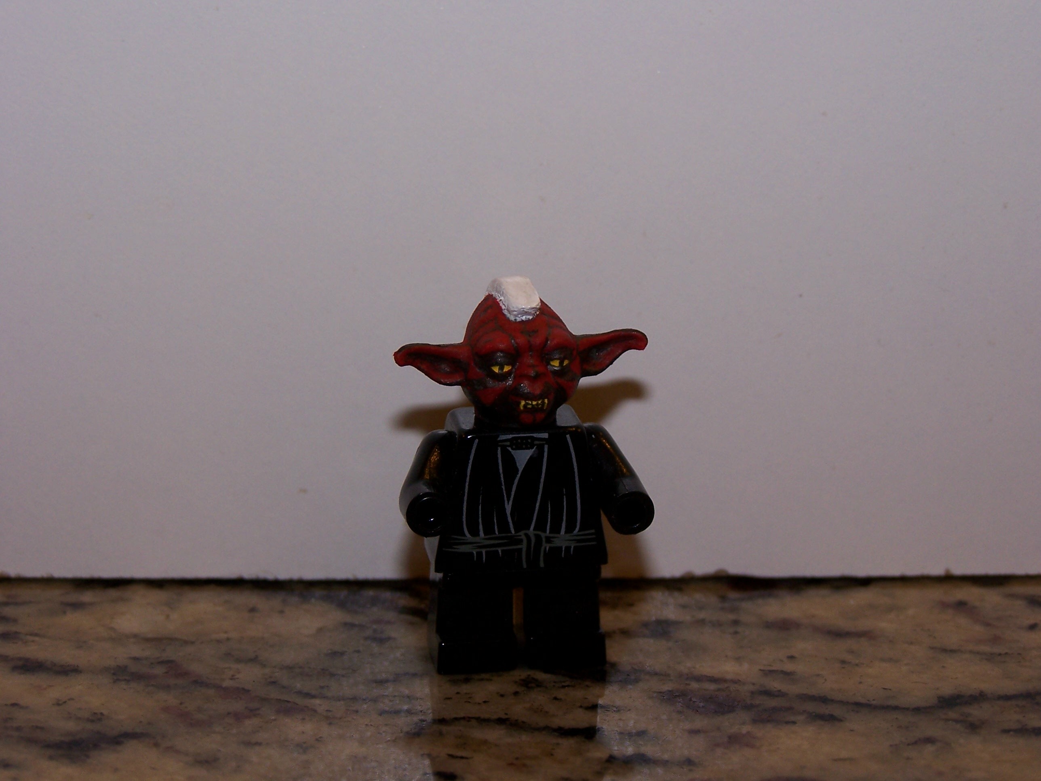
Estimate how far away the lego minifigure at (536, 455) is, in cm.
22.4
